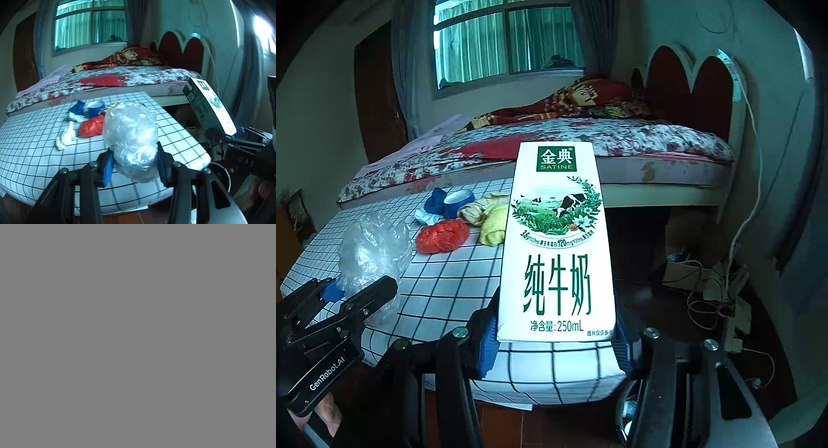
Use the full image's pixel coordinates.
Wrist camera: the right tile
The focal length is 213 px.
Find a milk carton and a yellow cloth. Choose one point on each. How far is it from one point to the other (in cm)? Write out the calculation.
Milk carton: pixel (557, 242), depth: about 10.0 cm
Yellow cloth: pixel (493, 224), depth: about 33.5 cm
Difference across the image: about 10.2 cm
Depth difference = 33.5 - 10.0 = 23.5 cm
Distance = sqrt(difference across the image^2 + depth difference^2) = sqrt(10.2^2 + 23.5^2) = 25.6 cm
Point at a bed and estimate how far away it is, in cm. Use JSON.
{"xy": [621, 139], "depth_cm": 62.4}
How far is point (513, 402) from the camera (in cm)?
31.0
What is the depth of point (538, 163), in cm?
12.6
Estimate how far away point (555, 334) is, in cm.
8.0
